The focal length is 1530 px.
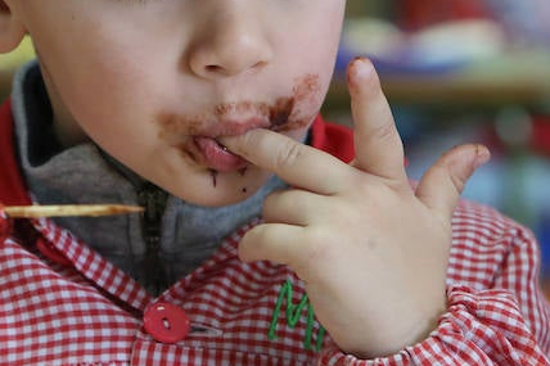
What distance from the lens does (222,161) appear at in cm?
87

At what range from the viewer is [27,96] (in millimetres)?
1008

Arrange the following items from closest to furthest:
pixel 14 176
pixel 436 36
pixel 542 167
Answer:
pixel 14 176
pixel 436 36
pixel 542 167

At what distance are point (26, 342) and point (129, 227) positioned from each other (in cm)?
10

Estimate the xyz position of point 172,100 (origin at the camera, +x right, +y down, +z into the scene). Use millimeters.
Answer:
(-57, -46, 854)

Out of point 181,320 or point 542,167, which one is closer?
point 181,320

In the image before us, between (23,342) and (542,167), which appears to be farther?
(542,167)

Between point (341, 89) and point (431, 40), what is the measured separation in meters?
0.31

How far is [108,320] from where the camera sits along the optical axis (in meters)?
0.91

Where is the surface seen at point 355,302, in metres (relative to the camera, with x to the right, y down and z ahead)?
(0.04, 0.06, 0.81)

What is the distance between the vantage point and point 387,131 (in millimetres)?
826

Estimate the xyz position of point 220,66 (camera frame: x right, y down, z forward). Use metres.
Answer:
(-0.03, -0.06, 0.83)

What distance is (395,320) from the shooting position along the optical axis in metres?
0.82

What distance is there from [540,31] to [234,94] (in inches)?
109

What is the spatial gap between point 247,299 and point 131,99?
0.50 feet

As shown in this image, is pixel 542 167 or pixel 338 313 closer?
pixel 338 313

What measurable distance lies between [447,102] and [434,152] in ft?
4.47

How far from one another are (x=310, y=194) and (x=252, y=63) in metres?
0.08

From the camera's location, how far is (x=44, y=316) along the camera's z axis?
0.92 meters

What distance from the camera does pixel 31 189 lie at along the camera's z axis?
985mm

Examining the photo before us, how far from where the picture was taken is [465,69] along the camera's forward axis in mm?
2056

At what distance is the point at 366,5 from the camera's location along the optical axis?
12.8 ft

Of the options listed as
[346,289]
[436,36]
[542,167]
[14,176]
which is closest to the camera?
[346,289]
